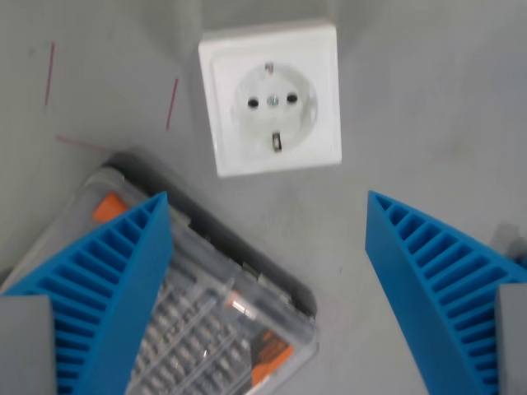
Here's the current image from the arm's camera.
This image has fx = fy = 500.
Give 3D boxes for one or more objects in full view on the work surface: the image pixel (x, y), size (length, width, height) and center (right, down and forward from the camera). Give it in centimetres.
white power socket: [272, 90]; [6.4, 6.0, 4.9]; [0.4, -5.2, 24.9] cm

